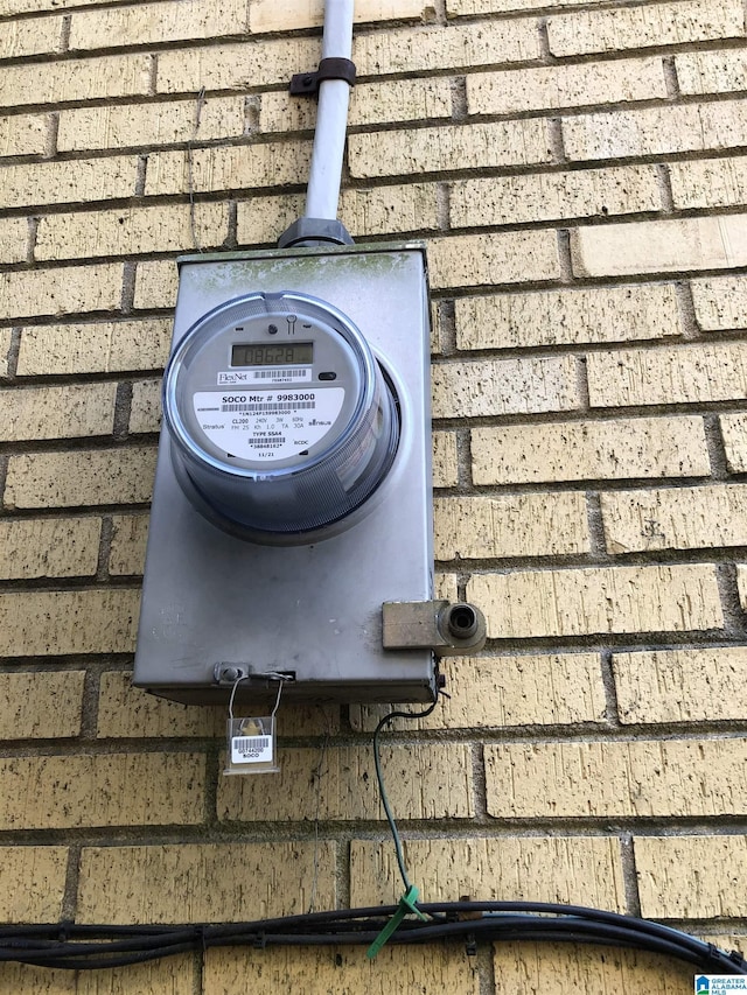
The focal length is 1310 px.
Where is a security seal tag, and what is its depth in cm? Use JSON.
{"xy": [251, 745], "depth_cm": 91.5}
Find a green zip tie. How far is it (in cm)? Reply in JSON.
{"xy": [397, 919], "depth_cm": 95.9}
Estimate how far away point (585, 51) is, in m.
1.238
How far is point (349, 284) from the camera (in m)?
1.042
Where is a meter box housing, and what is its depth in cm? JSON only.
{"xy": [292, 477], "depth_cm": 91.3}
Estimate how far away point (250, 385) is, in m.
0.945
